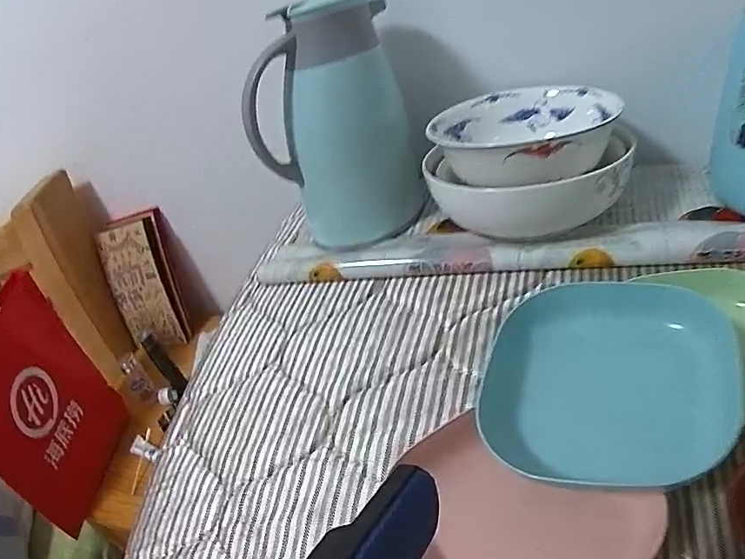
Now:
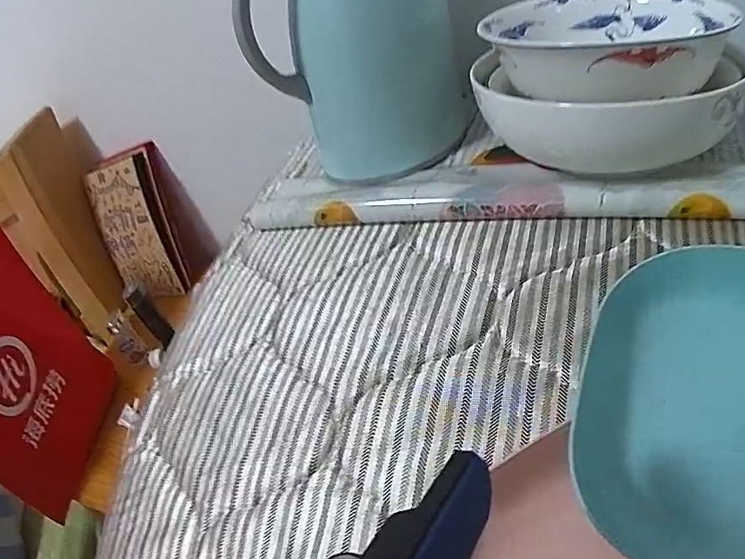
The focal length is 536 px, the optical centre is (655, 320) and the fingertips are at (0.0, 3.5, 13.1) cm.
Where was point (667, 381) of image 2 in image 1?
[548, 375]
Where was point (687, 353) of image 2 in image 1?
[562, 356]
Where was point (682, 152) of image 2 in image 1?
[579, 218]
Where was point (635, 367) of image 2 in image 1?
[526, 369]
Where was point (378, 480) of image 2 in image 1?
[360, 452]
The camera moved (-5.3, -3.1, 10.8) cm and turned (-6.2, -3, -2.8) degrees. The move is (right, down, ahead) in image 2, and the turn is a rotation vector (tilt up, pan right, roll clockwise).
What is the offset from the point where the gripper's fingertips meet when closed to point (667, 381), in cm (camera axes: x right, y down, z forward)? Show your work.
Same point in image 1: (548, 375)
Lens distortion: small
With the camera's turn undone = (548, 375) rotated by (6.2, 3, 2.8) degrees = (576, 312)
Parallax in x = 576 - 667 = -91 px
Pixels from centre = 576 - 655 = -79 px
Depth = (focal length · move right - pixels from centre · move ahead) / parallax = (536 · (-5.3) - (-79) · 10.8) / (-91) = (-2840.8 - (-853.2)) / (-91) = -1987.6 / (-91) = 21.8 cm
Right of the camera = (x - centre x) · depth / focal length = (667 - 655) · 21.8 / 536 = 0.5 cm
Down from the camera = (y - centre y) · depth / focal length = (381 - 320) · 21.8 / 536 = 2.5 cm
Offset = (right, down, depth) - fingertips = (0.5, 2.5, 21.8) - (0.0, 3.5, 13.1) = (0.5, -1.0, 8.7) cm
Between the fingers? no
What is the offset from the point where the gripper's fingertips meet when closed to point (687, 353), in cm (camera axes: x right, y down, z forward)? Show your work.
Same point in image 1: (562, 356)
Lens distortion: small
With the camera's turn undone = (562, 356) rotated by (6.2, 3, 2.8) degrees = (591, 294)
Parallax in x = 591 - 687 = -96 px
Pixels from centre = 591 - 655 = -64 px
Depth = (focal length · move right - pixels from centre · move ahead) / parallax = (536 · (-5.3) - (-64) · 10.8) / (-96) = (-2840.8 - (-691.2)) / (-96) = -2149.6 / (-96) = 22.4 cm
Right of the camera = (x - centre x) · depth / focal length = (687 - 655) · 22.4 / 536 = 1.3 cm
Down from the camera = (y - centre y) · depth / focal length = (353 - 320) · 22.4 / 536 = 1.4 cm
Offset = (right, down, depth) - fingertips = (1.3, 1.4, 22.4) - (0.0, 3.5, 13.1) = (1.3, -2.1, 9.3) cm
Between the fingers? no
